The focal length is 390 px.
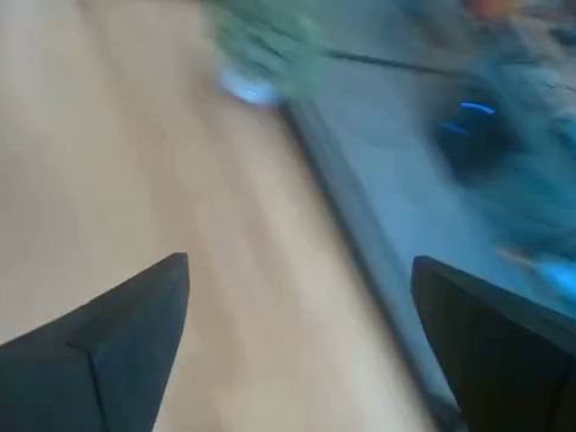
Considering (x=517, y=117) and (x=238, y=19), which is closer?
(x=238, y=19)

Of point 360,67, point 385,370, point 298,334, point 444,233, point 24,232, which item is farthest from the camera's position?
point 360,67

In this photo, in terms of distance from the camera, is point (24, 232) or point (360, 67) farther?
point (360, 67)

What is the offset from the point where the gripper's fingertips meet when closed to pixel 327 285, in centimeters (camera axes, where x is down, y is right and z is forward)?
(6.8, 4.3, 38.3)

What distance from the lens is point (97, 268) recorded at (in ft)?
1.09

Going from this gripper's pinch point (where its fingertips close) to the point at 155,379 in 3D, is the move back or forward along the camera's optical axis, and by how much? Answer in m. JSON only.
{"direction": "back", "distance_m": 0.025}

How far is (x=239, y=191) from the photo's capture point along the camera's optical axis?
47.6cm

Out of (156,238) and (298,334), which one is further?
(298,334)

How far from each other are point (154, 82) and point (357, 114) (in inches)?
89.31

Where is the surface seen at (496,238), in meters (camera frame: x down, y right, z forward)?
(0.163, 1.522, 2.937)

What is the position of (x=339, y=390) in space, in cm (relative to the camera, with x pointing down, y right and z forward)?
(19.1, 5.5, 43.1)

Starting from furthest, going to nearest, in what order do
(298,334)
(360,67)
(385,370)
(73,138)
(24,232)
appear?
1. (360,67)
2. (385,370)
3. (298,334)
4. (73,138)
5. (24,232)

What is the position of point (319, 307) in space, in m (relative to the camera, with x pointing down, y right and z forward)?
(0.109, 0.037, 0.469)

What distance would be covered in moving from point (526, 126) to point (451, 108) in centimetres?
51.4

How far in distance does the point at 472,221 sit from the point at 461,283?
3.19m

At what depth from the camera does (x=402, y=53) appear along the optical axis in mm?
3495

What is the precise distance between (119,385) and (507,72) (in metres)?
3.29

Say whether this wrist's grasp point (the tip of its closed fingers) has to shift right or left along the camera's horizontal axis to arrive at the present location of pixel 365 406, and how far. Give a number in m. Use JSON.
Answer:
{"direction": "right", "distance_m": 0.082}

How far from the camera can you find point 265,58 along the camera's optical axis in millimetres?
463

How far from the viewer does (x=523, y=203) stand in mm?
2807

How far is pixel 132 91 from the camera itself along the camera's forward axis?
44.5cm

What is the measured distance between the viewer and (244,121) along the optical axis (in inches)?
21.20

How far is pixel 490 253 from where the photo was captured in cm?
293.4

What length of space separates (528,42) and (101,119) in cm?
328.5

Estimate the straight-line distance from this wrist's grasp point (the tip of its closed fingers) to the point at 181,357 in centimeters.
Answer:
27.6

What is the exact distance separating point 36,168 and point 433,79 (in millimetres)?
3327

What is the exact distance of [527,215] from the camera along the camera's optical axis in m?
2.81
